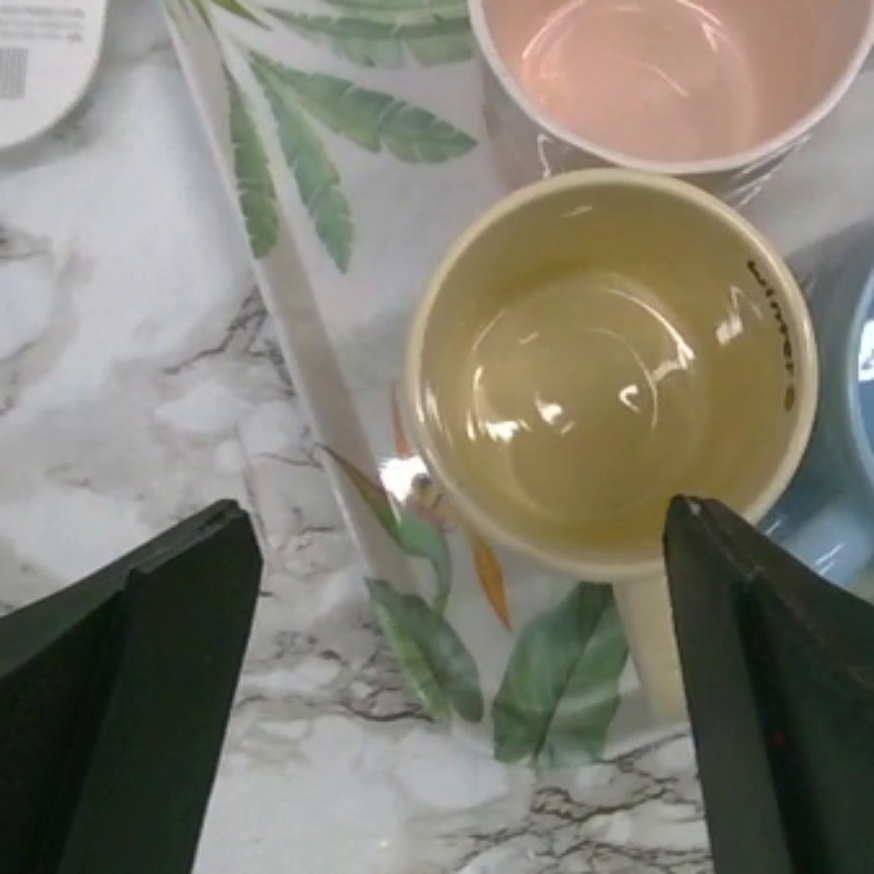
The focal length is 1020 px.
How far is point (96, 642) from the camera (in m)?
0.092
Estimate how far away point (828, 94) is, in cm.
20.4
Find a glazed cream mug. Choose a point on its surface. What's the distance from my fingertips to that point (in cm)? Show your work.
Where the fingertips would meet: at (459, 520), depth ≈ 14.9 cm
Glazed cream mug: at (611, 340), depth ≈ 28.0 cm
Forward = object depth - fingertip depth = 28.0 - 14.9 = 13.1 cm
Right of the fingertips ≈ 3.6 cm
Down from the fingertips ≈ -3.3 cm
Distance = √(forward² + right² + down²) = √(13.1² + 3.6² + (-3.3)²) = 14.0 cm
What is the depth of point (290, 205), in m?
0.297
